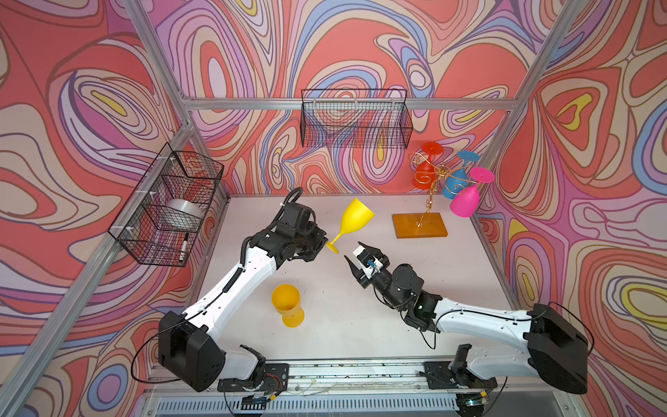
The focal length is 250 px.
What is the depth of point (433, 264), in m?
0.998
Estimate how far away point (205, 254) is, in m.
1.076
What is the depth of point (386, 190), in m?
1.265
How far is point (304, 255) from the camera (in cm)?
71.8
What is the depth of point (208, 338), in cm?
39.3
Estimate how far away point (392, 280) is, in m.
0.585
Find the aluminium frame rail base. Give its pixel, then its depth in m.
(383, 387), 0.738 m
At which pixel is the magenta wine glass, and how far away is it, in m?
(460, 206), 0.935 m
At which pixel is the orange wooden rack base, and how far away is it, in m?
(421, 225), 1.103 m
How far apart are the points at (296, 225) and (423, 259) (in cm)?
61.9
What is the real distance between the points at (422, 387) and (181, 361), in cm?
65.0
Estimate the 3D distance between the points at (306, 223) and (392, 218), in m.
0.615
